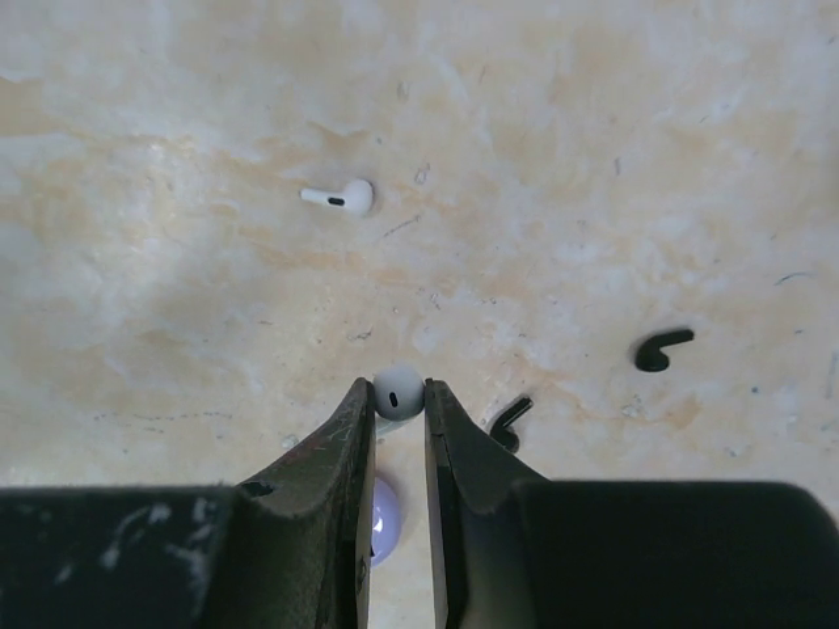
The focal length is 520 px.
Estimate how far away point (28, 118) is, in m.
0.232
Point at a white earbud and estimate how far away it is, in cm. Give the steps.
Pixel: (354, 199)
Opposite edges: (300, 197), (372, 197)
Size in pixels = 372 - 300 = 72 px
Physical size: about 3.3 cm
Distance = focal length * physical size / size in pixels = 520 * 3.3 / 72 = 23.8 cm
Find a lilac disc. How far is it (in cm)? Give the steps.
Pixel: (386, 505)
Opposite edges: (384, 559), (388, 486)
Size in pixels = sqrt((388 - 384)^2 + (559 - 486)^2) = 73 px
Physical size: about 3.5 cm
Distance = focal length * physical size / size in pixels = 520 * 3.5 / 73 = 24.9 cm
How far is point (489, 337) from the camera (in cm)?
25.0
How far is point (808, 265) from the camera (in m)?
0.247
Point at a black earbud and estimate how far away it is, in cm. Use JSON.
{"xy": [650, 359], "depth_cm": 24.3}
